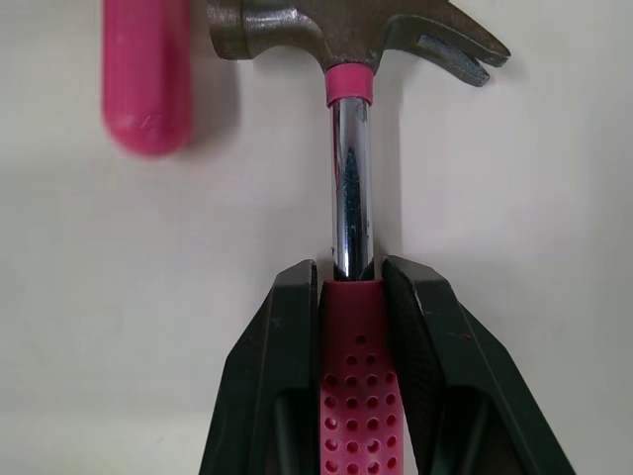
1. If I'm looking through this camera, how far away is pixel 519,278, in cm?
10 cm
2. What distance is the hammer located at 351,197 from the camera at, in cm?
9 cm
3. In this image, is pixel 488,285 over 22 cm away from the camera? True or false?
False
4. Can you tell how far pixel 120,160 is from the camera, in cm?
11 cm
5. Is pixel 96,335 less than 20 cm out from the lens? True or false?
True
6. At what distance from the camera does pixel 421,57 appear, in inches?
4 in
